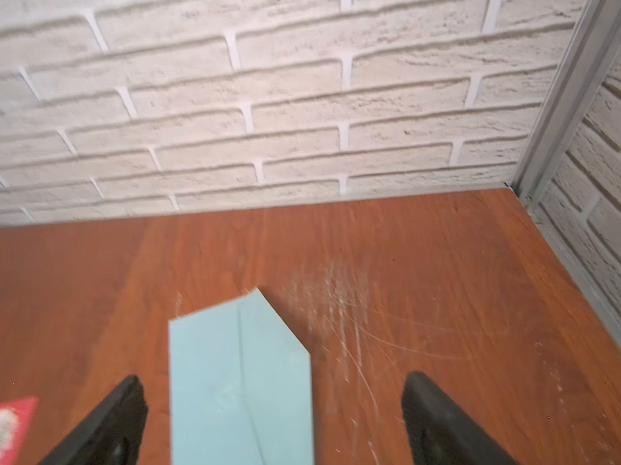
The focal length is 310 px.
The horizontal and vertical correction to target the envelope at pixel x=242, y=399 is 0.031 metres to the left and 0.239 metres down.
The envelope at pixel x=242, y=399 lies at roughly 0.343 metres from the camera.
